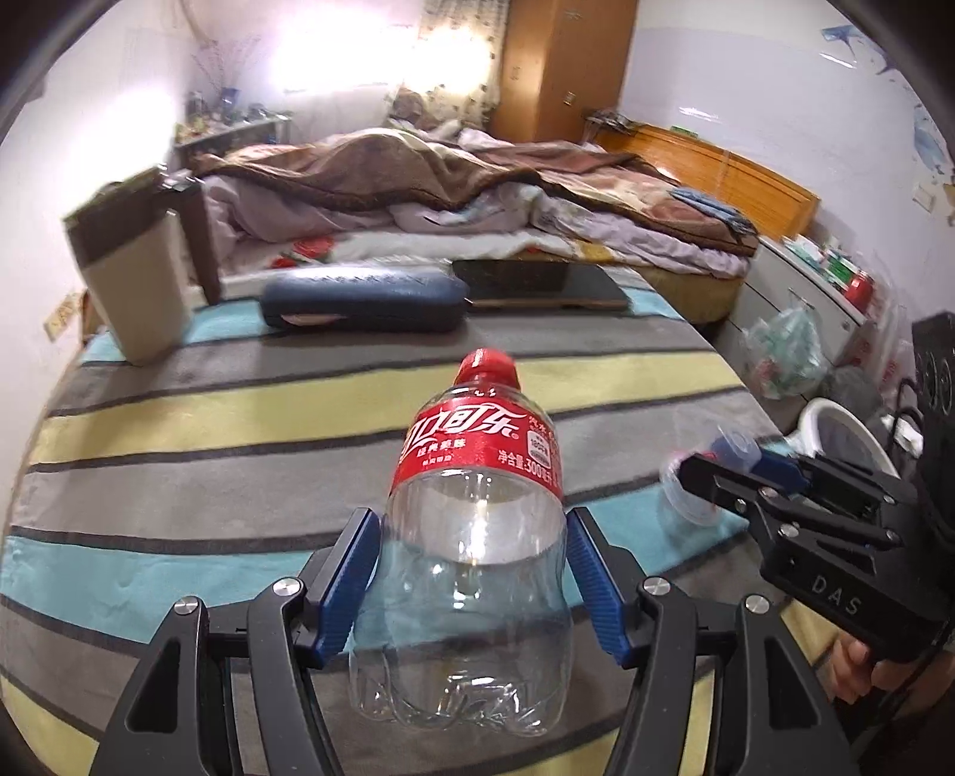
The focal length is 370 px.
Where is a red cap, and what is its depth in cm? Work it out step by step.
Location: (485, 365)
Edges: (460, 365), (516, 370)
Apparent size = √((516 − 460)² + (370 − 365)²) = 56 px
Real size ≈ 2.3 cm
Distance = focal length × real size / apparent size = 370 × 2.3 / 56 = 15.2 cm
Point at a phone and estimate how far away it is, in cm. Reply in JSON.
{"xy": [532, 284], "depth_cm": 28.8}
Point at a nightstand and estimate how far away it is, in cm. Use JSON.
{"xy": [767, 281], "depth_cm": 72.7}
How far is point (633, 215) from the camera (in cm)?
80.1
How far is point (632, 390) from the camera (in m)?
0.223
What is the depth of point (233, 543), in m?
0.125
